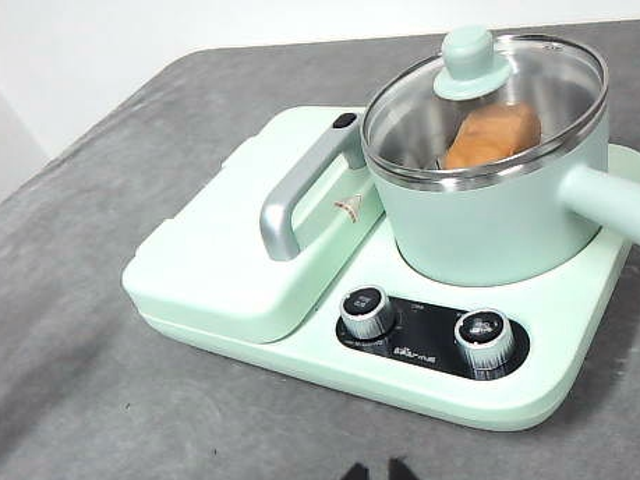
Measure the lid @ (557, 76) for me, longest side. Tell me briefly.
Maybe 0.155 meters.
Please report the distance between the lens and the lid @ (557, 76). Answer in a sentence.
The depth is 0.399 meters.
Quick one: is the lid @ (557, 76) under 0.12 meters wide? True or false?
true
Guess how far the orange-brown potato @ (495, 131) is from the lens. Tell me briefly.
Approximately 0.385 meters.
